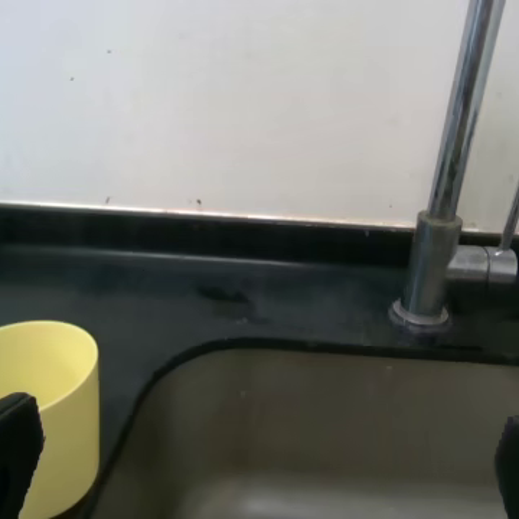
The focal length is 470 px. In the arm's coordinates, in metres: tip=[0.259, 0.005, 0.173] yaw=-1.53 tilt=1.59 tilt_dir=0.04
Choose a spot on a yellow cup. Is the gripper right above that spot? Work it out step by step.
Yellow cup: pixel (32, 358)
Spot straight below the gripper: below the image
Error right in the image ≈ -0.136 m
Error up in the image ≈ 0.142 m
Image right, in the arm's axes = (cos(yaw), sin(yaw)) = (cos(-1.53), sin(-1.53)) = (0.041, -0.999)
Image up, in the arm's axes = (-sin(yaw), cos(yaw)) = (0.999, 0.041)
Move = error right × image right + error up × image up = -0.136 × (0.041, -0.999) + 0.142 × (0.999, 0.041) = (0.136, 0.142) m
Target = tip + move = (0.259, 0.005) + (0.136, 0.142) = (0.395, 0.147) m
Length of the move = √(0.136² + 0.142²) = 0.197 m
Lined up (within 0.02 m)? 0.197 ≥ 0.02, so no
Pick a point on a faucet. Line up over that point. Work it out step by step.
Faucet: pixel (441, 260)
Spot straight below the gripper: below the image
Error right in the image ≈ 0.142 m
Error up in the image ≈ 0.285 m
Image right, in the arm's axes = (cos(yaw), sin(yaw)) = (cos(-1.53), sin(-1.53)) = (0.041, -0.999)
Image up, in the arm's axes = (-sin(yaw), cos(yaw)) = (0.999, 0.041)
Move = error right × image right + error up × image up = 0.142 × (0.041, -0.999) + 0.285 × (0.999, 0.041) = (0.291, -0.130) m
Target = tip + move = (0.259, 0.005) + (0.291, -0.130) = (0.550, -0.125) m
Length of the move = √(0.291² + (-0.130)²) = 0.319 m
Lined up before the move (within 0.02 m)? 0.319 ≥ 0.02, so no
